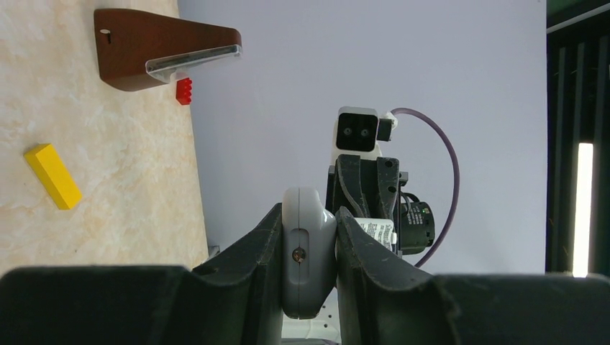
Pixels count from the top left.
Farther one, pixel (233, 131) or pixel (590, 88)? Reply in plain English. -> pixel (590, 88)
Pixel (470, 58) — depth? Round it. Reply in plain English. -> 81 cm or so.
How far off is pixel (568, 121) from whoever took this picture? Round it. Reply in plain English. -> About 223 cm from the camera.
I'd like the distance from the camera to pixel (468, 100). Round it. Reply in plain English. -> Close to 83 cm.
From where this photo was taken, how far away is pixel (248, 82)? Round it. Reply in plain English. -> Roughly 82 cm.
How far apart are pixel (568, 121) and pixel (470, 58) in real space, point to point? Round it. Reply in plain English. -> About 203 cm.
